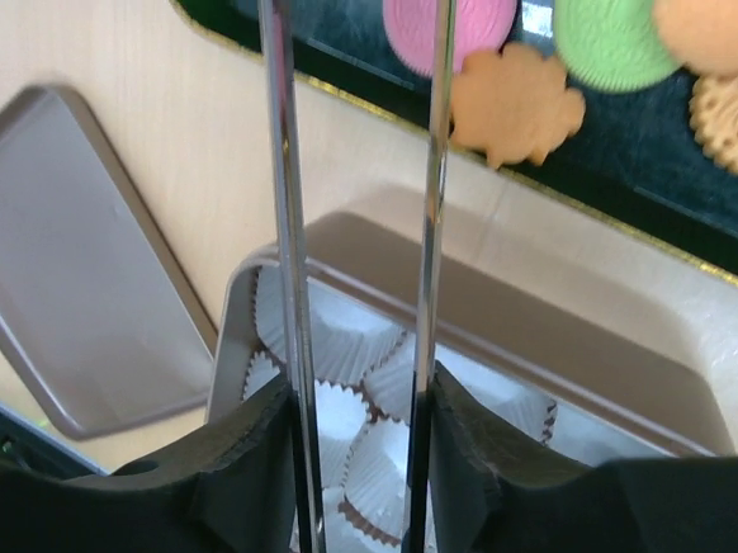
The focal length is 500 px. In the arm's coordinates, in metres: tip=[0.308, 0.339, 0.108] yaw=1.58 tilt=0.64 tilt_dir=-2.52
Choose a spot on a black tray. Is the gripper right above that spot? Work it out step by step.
Black tray: pixel (635, 165)
Where the gripper would land: (438, 297)
Error right in the picture ≈ 0.068 m
Error up in the picture ≈ 0.056 m
Picture right, in the arm's axes = (cos(yaw), sin(yaw)) = (cos(1.58), sin(1.58)) = (-0.009, 1.000)
Picture up, in the arm's axes = (-sin(yaw), cos(yaw)) = (-1.000, -0.009)
Move = error right × picture right + error up × picture up = 0.068 × (-0.009, 1.000) + 0.056 × (-1.000, -0.009) = (-0.057, 0.067) m
Goal = tip + move = (0.308, 0.339) + (-0.057, 0.067) = (0.251, 0.406) m
Distance to move = √((-0.057)² + 0.067²) = 0.088 m
Lined up (within 0.02 m)? 0.088 ≥ 0.02, so no
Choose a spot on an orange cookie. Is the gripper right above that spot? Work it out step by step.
Orange cookie: pixel (514, 108)
Where the gripper would land: (438, 297)
Error right in the picture ≈ 0.031 m
Error up in the picture ≈ 0.074 m
Picture right, in the arm's axes = (cos(yaw), sin(yaw)) = (cos(1.58), sin(1.58)) = (-0.009, 1.000)
Picture up, in the arm's axes = (-sin(yaw), cos(yaw)) = (-1.000, -0.009)
Move = error right × picture right + error up × picture up = 0.031 × (-0.009, 1.000) + 0.074 × (-1.000, -0.009) = (-0.074, 0.030) m
Goal = tip + move = (0.308, 0.339) + (-0.074, 0.030) = (0.234, 0.369) m
Distance to move = √((-0.074)² + 0.030²) = 0.080 m
Lined up (within 0.02 m)? 0.080 ≥ 0.02, so no
